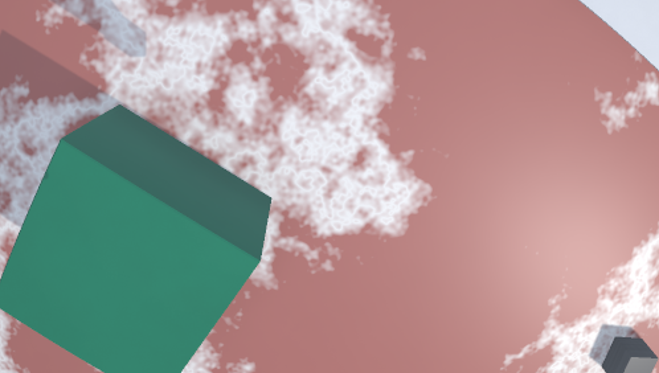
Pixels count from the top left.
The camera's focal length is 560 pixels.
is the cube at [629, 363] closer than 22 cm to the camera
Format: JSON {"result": false}
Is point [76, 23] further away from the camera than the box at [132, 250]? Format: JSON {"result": true}
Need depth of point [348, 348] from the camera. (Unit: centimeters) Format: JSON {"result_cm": 36.8}
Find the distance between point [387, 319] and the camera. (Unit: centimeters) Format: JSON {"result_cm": 36.1}
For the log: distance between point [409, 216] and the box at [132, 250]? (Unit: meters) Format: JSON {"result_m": 0.168}
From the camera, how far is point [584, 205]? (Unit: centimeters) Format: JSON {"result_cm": 34.1}
